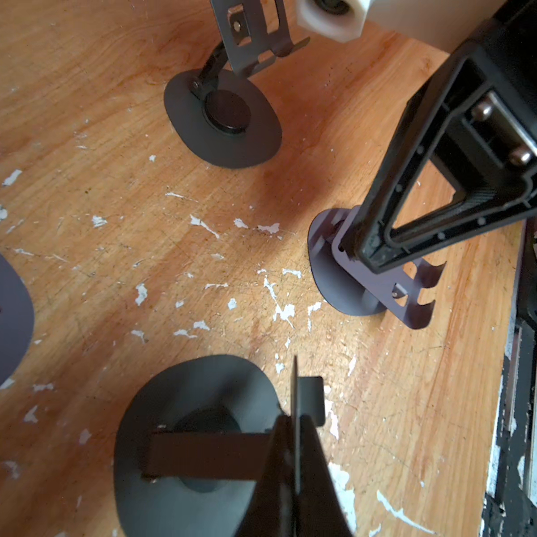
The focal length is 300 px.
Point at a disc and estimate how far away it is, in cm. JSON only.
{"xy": [214, 394], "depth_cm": 16.3}
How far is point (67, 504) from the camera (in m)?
0.126
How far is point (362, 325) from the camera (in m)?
0.221
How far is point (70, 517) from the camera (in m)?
0.125
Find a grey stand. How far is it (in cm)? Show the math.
Pixel: (360, 293)
Endpoints: (308, 232), (431, 315)
Apparent span = √((431 − 308)² + (315 − 232)²) = 148 px
Real span ≈ 10.3 cm
Distance from the camera = focal length × real span ÷ apparent span = 300 × 10.3 ÷ 148 = 20.9 cm
